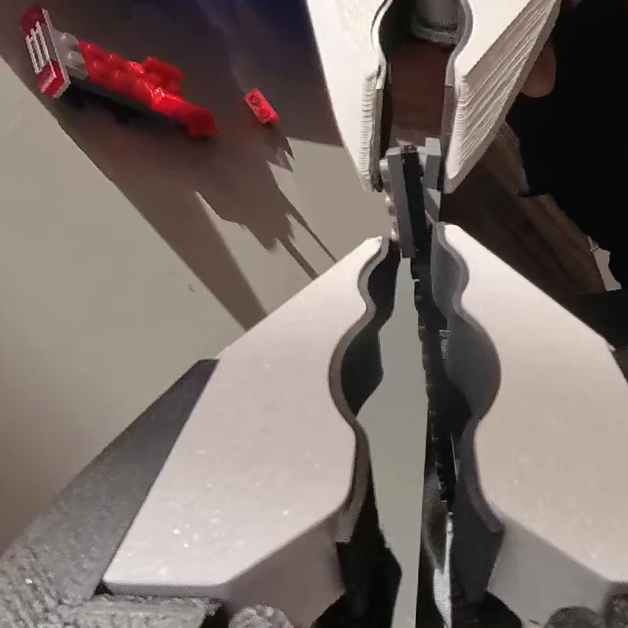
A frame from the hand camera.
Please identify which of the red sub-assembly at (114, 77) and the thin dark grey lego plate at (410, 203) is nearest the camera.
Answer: thin dark grey lego plate
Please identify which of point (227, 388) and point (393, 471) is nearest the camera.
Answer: point (227, 388)
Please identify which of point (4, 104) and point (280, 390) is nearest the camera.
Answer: point (280, 390)
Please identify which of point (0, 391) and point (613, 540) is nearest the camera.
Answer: point (613, 540)
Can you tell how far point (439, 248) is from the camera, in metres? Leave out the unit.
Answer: 0.125
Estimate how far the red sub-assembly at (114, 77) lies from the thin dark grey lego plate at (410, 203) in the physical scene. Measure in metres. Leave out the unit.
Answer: 0.135
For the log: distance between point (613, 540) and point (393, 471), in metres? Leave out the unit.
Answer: 0.176
